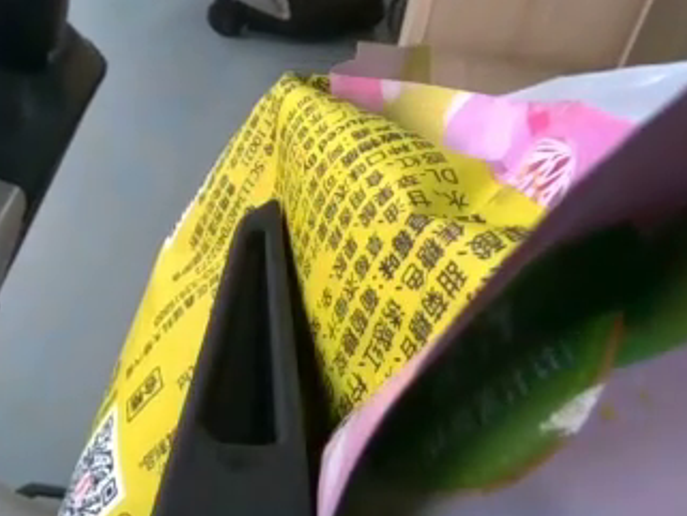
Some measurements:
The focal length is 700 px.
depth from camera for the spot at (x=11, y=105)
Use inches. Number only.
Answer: 19.0
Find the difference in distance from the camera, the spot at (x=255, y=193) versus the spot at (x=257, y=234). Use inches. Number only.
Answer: 1.0
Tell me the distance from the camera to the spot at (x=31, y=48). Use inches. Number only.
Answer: 19.7
